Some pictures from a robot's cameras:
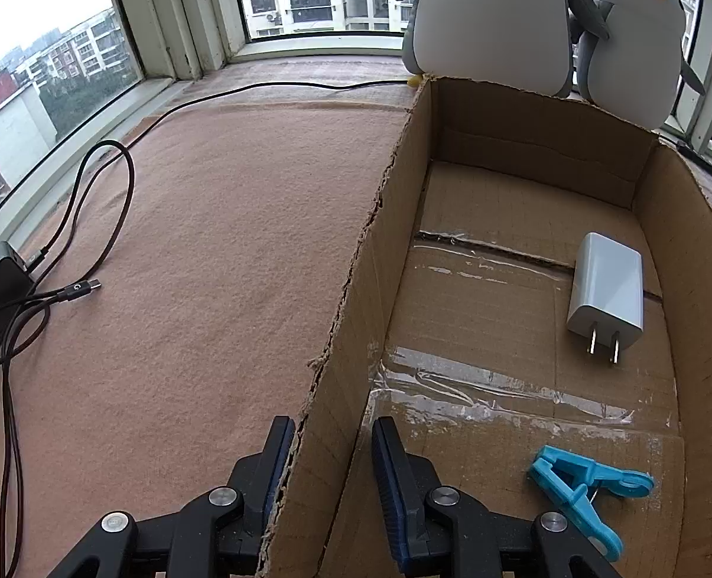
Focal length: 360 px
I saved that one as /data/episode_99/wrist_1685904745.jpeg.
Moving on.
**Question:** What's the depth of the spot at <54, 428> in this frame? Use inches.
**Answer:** The camera is separated from the spot at <54, 428> by 5.2 inches.

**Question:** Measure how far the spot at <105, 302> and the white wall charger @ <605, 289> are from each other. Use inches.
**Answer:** As the crow flies, the spot at <105, 302> to the white wall charger @ <605, 289> is 10.4 inches.

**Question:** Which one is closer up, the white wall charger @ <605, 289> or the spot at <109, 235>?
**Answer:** Of the white wall charger @ <605, 289> and the spot at <109, 235>, nearest the camera position is the white wall charger @ <605, 289>.

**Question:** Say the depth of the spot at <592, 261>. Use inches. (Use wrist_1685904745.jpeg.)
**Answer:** Looking through the camera, the spot at <592, 261> is about 5.7 inches away.

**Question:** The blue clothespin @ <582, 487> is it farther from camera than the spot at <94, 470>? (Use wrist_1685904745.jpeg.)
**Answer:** No.

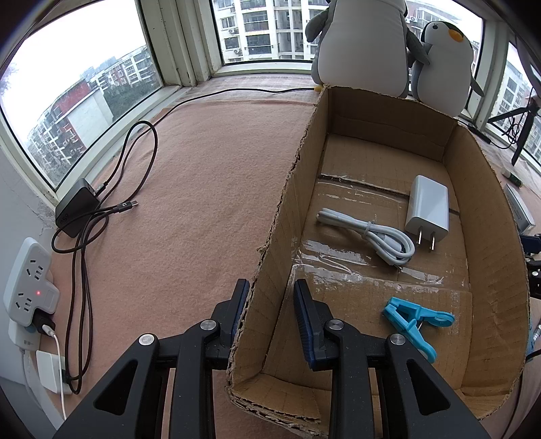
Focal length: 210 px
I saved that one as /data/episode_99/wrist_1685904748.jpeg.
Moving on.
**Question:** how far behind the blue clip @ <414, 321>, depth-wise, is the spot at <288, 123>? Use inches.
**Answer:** The additional distance from the camera to the spot at <288, 123>, beyond the blue clip @ <414, 321>, is 5.9 inches.

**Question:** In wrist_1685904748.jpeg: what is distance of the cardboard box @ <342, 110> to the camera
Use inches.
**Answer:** The camera depth at the cardboard box @ <342, 110> is 7.6 inches.

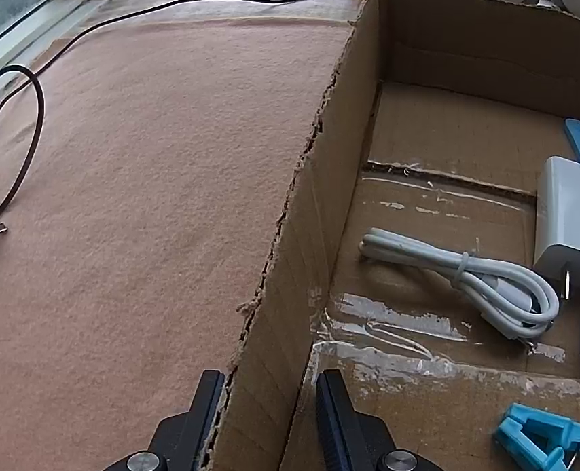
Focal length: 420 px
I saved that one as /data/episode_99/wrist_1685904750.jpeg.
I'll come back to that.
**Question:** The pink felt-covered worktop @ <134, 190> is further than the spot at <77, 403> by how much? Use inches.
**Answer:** The extra depth of the pink felt-covered worktop @ <134, 190> over the spot at <77, 403> is 2.6 inches.

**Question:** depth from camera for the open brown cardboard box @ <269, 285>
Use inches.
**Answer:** The open brown cardboard box @ <269, 285> has a depth from the camera of 3.4 inches.

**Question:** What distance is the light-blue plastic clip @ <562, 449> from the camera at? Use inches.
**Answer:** The camera depth at the light-blue plastic clip @ <562, 449> is 3.6 inches.

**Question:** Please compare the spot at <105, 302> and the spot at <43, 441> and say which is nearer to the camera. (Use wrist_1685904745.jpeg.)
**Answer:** Of the spot at <43, 441> and the spot at <105, 302>, the one nearer the lens is the spot at <43, 441>.

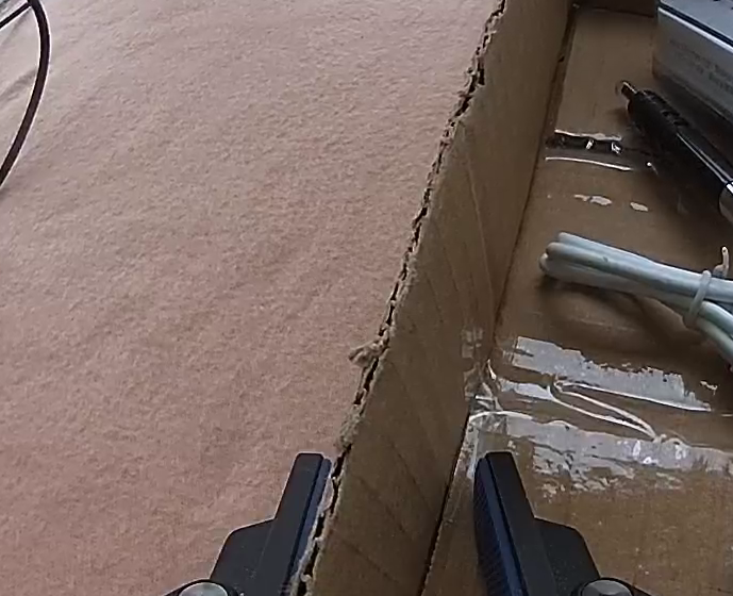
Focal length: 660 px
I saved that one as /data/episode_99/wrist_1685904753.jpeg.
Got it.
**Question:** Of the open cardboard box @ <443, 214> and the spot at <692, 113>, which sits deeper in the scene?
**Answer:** Between the spot at <692, 113> and the open cardboard box @ <443, 214>, the one that lies farther from the camera is the spot at <692, 113>.

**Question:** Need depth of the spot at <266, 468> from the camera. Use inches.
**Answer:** Looking through the camera, the spot at <266, 468> is about 5.7 inches away.

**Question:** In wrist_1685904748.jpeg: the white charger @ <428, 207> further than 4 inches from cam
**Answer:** Yes.

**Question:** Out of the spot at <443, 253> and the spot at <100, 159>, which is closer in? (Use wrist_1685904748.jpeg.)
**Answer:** The nearer to the camera, of the spot at <443, 253> and the spot at <100, 159>, is the spot at <443, 253>.

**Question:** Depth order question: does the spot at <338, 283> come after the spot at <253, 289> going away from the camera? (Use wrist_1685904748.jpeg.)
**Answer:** Yes.

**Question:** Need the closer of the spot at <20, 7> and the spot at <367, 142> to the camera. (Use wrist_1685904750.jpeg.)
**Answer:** Between the spot at <20, 7> and the spot at <367, 142>, the one that comes first in depth is the spot at <367, 142>.

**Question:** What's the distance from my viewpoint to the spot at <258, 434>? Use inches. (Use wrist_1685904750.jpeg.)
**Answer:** The estimated depth of the spot at <258, 434> from the camera is 3.6 inches.

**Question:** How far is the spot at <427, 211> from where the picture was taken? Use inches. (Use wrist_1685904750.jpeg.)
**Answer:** The picture puts the spot at <427, 211> at a depth of 6.7 inches.

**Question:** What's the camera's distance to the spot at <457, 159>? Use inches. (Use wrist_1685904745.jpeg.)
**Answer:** The range from the camera to the spot at <457, 159> is 9.0 inches.

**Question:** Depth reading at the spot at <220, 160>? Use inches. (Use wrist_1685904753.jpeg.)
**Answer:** The camera is separated from the spot at <220, 160> by 8.1 inches.

